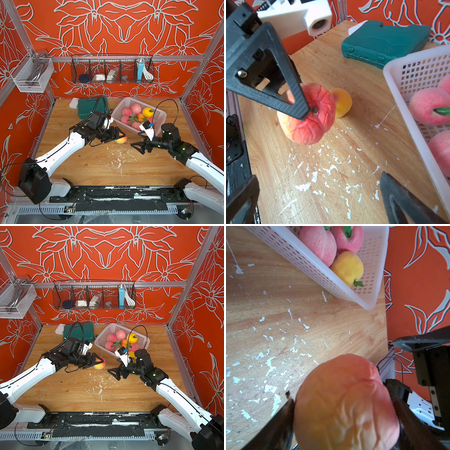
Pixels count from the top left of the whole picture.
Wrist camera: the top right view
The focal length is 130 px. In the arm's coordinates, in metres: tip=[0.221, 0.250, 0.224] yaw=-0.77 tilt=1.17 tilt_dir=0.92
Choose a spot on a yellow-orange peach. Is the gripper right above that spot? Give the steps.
Yellow-orange peach: pixel (342, 101)
Spot straight below the gripper: (347, 205)
Gap right in the picture ≈ 0.019 m, ignoring height (the point only appears left of the landing spot because of the viewpoint)
Gap up in the picture ≈ 0.197 m
Picture right, in the arm's axes = (cos(yaw), sin(yaw)) = (cos(-0.77), sin(-0.77)) = (0.718, -0.696)
Picture up, in the arm's axes = (-sin(yaw), cos(yaw)) = (0.696, 0.718)
Move = gap right * picture right + gap up * picture up = 0.019 * (0.718, -0.696) + 0.197 * (0.696, 0.718) = (0.151, 0.128) m
New position = tip + move = (0.221, 0.250) + (0.151, 0.128) = (0.372, 0.378) m
Length of the move = sqrt(0.151^2 + 0.128^2) = 0.198 m
Lined up (within 0.02 m)? 0.198 >= 0.02, so no
